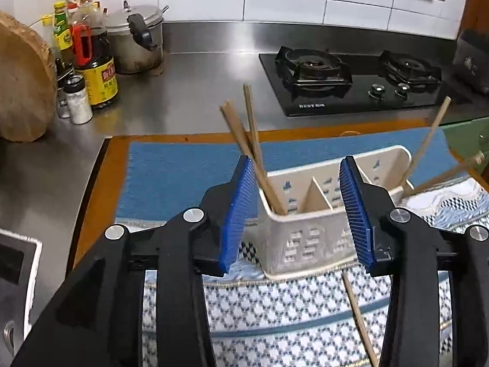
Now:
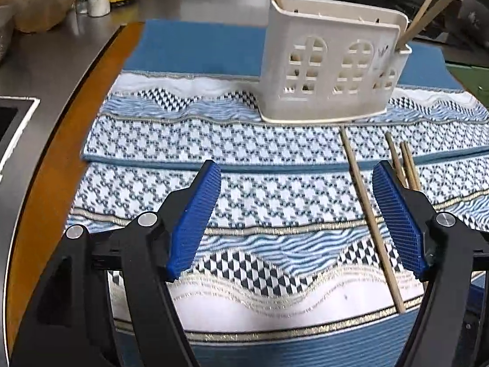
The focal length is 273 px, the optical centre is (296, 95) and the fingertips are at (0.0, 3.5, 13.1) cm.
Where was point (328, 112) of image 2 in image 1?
[329, 260]
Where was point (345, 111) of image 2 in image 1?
[346, 255]
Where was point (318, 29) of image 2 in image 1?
[313, 221]
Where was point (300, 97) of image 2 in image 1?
[300, 261]
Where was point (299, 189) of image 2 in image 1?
[307, 343]
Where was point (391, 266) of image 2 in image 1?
out of view
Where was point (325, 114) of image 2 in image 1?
[326, 262]
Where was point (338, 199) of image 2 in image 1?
[343, 345]
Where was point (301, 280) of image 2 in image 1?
out of view
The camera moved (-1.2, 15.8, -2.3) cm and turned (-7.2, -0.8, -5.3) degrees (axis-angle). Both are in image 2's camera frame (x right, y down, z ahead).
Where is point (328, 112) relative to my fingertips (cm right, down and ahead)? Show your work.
Match in image 1: (329, 260)
Lens distortion: too large to triangulate
Depth ≈ 35.2 cm
Right of the camera = (x - centre x) · depth / focal length = (328 - 296) · 35.2 / 273 = 4.1 cm
Down from the camera = (y - centre y) · depth / focal length = (112 - 95) · 35.2 / 273 = 2.2 cm
Offset = (right, down, depth) - fingertips = (4.1, 2.2, 35.2) - (0.0, 3.5, 13.1) = (4.1, -1.3, 22.1) cm
Between the fingers? no
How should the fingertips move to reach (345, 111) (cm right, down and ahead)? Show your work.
Match in image 1: (346, 255)
Lens distortion: too large to triangulate
Depth ≈ 36.3 cm
Right of the camera ≈ 6.6 cm
Down from the camera ≈ 2.3 cm
Offset = (right, down, depth) - fingertips = (6.6, 2.3, 36.3) - (0.0, 3.5, 13.1) = (6.6, -1.2, 23.2) cm
Between the fingers? no
